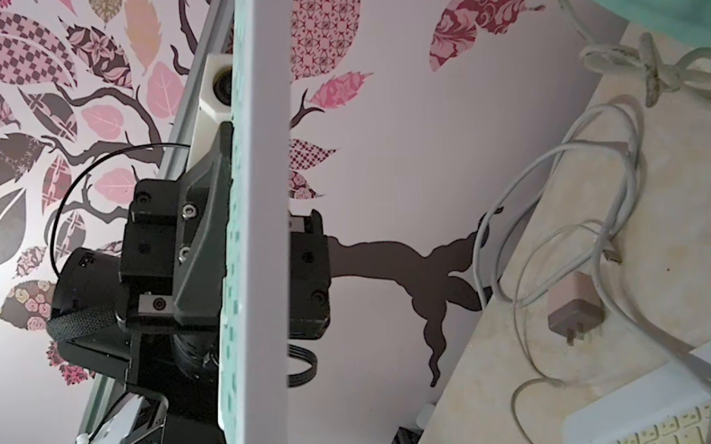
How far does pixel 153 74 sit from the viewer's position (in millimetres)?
666

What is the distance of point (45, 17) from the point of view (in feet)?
2.058

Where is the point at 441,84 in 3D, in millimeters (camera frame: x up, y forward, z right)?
(165, 732, 101)

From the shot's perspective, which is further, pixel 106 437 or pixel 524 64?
pixel 524 64

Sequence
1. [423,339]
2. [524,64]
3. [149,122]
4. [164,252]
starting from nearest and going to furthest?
[164,252] → [149,122] → [524,64] → [423,339]

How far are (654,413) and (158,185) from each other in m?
0.391

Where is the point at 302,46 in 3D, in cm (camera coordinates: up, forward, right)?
(21.0, 69.2, -7.4)

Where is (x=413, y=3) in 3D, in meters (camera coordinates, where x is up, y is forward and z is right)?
(0.255, 0.703, 0.064)

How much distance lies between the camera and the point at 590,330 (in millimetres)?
544

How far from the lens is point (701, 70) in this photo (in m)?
0.472

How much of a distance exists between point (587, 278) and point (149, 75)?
541 mm

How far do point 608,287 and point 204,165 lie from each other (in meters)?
0.432

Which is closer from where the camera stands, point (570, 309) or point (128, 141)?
point (570, 309)

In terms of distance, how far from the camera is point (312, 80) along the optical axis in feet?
2.310

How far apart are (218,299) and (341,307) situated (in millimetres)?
564

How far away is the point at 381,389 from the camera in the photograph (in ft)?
2.691

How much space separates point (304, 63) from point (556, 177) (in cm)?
33.0

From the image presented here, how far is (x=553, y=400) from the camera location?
555 mm

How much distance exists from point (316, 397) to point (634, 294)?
454mm

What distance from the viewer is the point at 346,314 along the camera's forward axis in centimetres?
78.4

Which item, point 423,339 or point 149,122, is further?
point 423,339

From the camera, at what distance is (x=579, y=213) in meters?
0.628

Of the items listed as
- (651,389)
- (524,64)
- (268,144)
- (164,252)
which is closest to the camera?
(268,144)
